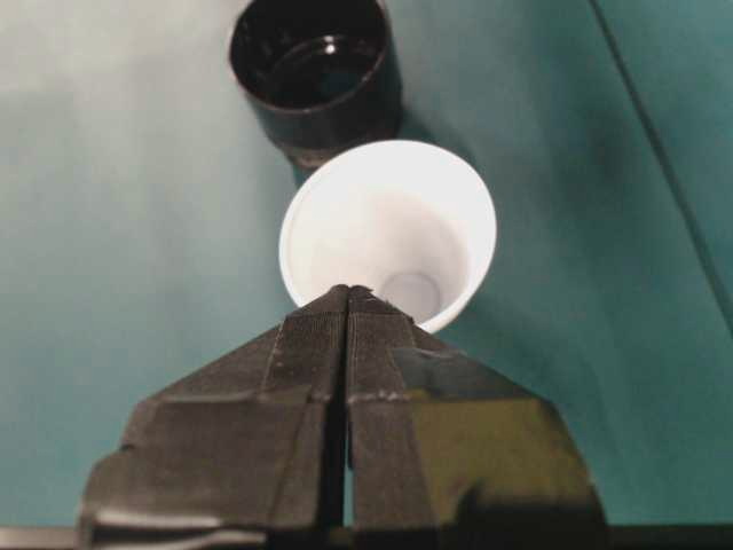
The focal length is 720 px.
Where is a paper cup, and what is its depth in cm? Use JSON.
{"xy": [389, 235], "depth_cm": 31.1}
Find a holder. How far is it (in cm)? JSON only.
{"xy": [315, 76], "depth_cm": 36.4}
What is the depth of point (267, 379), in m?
0.07
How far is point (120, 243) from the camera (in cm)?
36.1
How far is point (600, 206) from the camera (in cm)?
33.0
